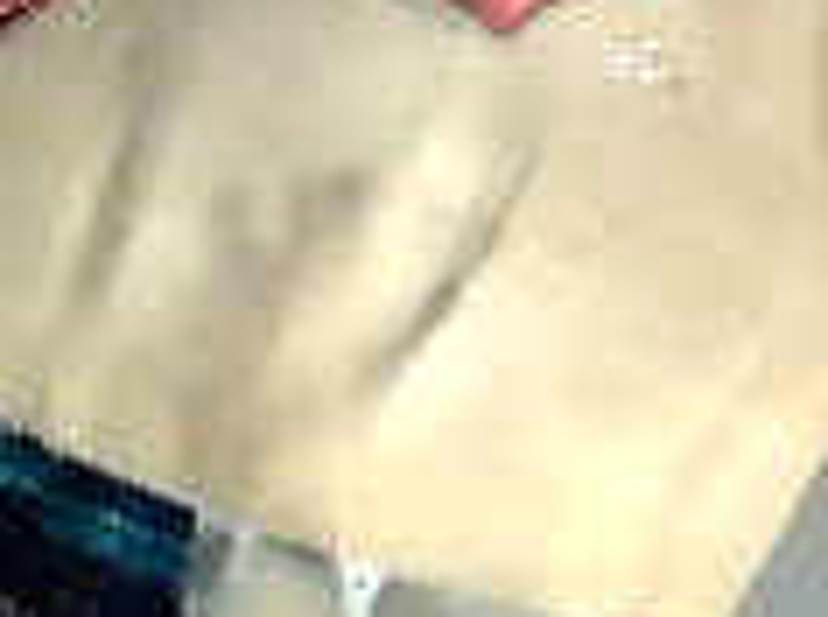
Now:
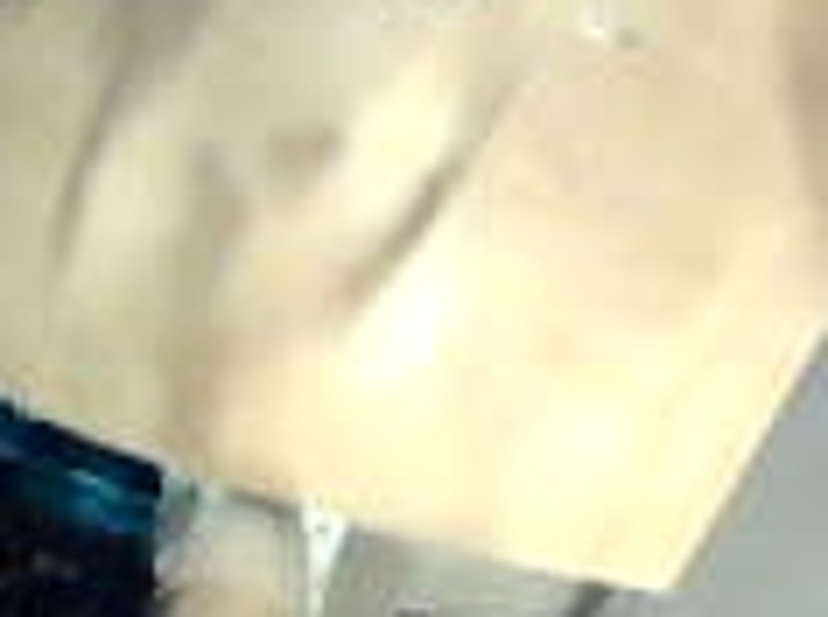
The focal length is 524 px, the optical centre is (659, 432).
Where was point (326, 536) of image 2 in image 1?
[362, 588]
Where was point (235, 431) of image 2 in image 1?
[270, 478]
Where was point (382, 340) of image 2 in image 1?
[424, 388]
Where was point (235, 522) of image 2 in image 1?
[269, 571]
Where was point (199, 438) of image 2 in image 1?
[234, 484]
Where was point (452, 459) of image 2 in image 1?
[493, 510]
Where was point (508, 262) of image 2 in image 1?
[553, 310]
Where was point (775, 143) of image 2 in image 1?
[817, 187]
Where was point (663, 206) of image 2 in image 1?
[707, 253]
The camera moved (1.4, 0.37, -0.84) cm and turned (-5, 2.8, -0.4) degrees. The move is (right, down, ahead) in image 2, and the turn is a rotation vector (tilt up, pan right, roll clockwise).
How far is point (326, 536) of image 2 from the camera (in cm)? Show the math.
In image 1: (362, 588)
Lens distortion: too large to triangulate
Estimated depth ≈ 33.0 cm
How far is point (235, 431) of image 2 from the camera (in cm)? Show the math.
In image 1: (270, 478)
Lens distortion: too large to triangulate
Estimated depth ≈ 26.0 cm
